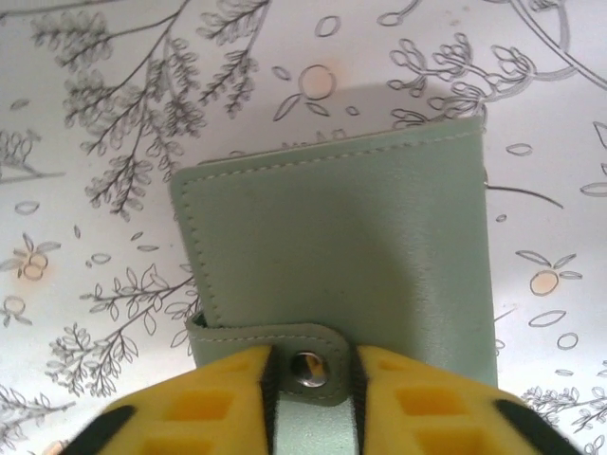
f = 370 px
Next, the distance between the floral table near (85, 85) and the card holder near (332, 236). 2.9 inches
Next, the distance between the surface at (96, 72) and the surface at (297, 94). 2.0 inches
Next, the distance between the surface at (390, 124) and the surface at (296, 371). 2.7 inches
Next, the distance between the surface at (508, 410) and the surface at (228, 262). 2.4 inches
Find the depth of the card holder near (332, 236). 3.2 inches
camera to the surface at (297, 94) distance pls 3.8 inches
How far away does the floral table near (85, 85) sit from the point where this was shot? 3.7 inches
